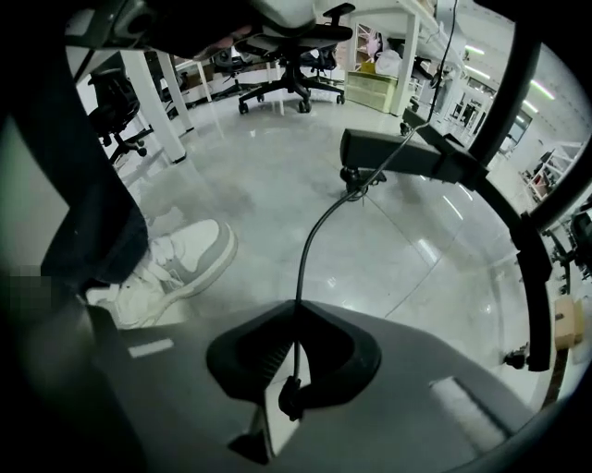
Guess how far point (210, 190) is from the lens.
approx. 277 millimetres
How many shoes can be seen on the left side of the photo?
One shoe
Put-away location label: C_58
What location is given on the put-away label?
C_58
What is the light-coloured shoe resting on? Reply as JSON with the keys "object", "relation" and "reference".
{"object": "light-coloured shoe", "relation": "on", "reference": "floor"}
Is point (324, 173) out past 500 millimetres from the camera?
no
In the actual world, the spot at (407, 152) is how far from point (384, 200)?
approx. 104 millimetres
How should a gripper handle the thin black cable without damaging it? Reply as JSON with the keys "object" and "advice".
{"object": "thin black cable", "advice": "Grip it gently, leave some slack, and avoid pulling hard or bending it sharply."}
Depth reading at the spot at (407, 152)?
approx. 163 millimetres
